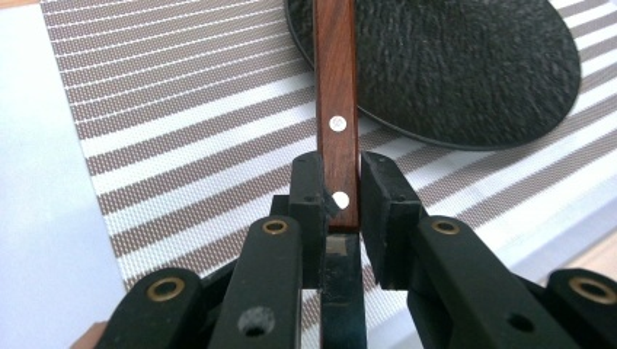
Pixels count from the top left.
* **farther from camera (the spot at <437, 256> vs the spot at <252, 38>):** the spot at <252, 38>
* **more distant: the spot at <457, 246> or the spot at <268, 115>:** the spot at <268, 115>
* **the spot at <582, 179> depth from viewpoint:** 20.4 cm
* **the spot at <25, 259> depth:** 14.2 cm
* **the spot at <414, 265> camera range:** 7.6 cm
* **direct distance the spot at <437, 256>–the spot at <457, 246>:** 0.6 cm
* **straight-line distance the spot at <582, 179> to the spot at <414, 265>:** 20.0 cm
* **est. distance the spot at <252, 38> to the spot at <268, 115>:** 6.5 cm
